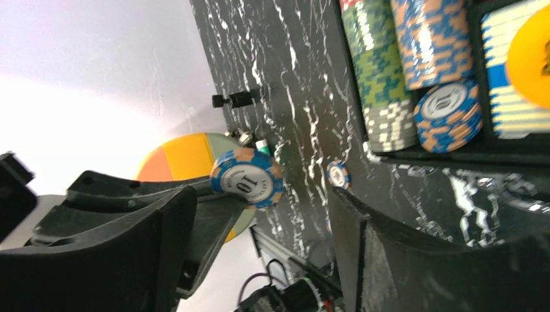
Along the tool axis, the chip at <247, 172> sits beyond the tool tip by 5 mm.
